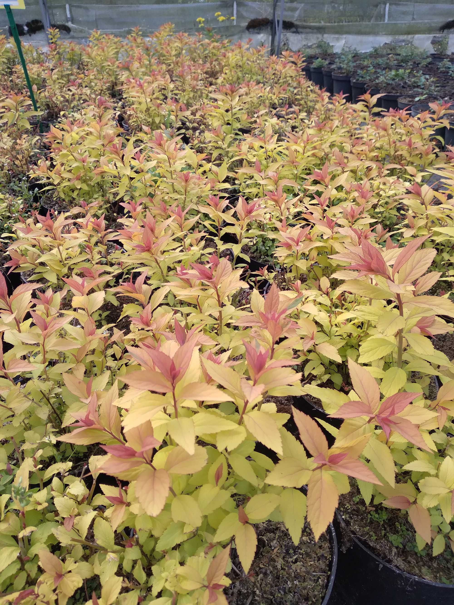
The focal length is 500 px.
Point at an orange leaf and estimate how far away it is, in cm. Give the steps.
Location: (321, 501)
Endpoints: (316, 541), (322, 471)
Apparent size = √((322 - 316)² + (541 - 471)²) = 70 px
Actual size ≈ 5.3 cm
Depth = focal length · actual size / apparent size = 500 · 5.3 / 70 = 37.9 cm
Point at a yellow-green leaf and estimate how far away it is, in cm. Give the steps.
Location: (293, 512)
Endpoints: (290, 488), (296, 544)
Apparent size = √((296 - 290)² + (544 - 488)²) = 56 px
Actual size ≈ 4.6 cm
Depth = focal length · actual size / apparent size = 500 · 4.6 / 56 = 41.1 cm
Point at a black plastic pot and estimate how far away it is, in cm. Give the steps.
Location: (410, 103)
Endpoints: (397, 103), (440, 100)
Apparent size = √((440 - 397)² + (103 - 100)²) = 43 px
Actual size ≈ 15.1 cm
Depth = focal length · actual size / apparent size = 500 · 15.1 / 43 = 175.6 cm
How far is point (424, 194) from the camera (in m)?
0.69
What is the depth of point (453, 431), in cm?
49.2
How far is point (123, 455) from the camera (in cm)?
37.9
